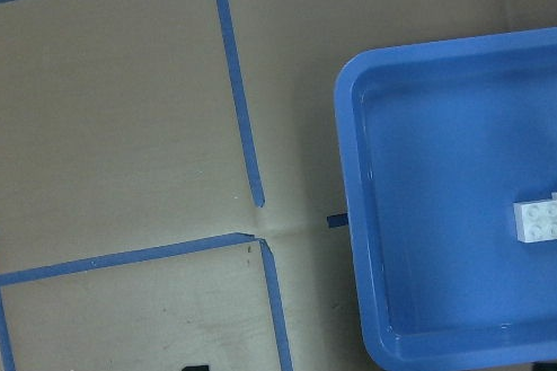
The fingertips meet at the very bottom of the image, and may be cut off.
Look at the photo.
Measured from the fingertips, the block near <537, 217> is 31.2 cm away.
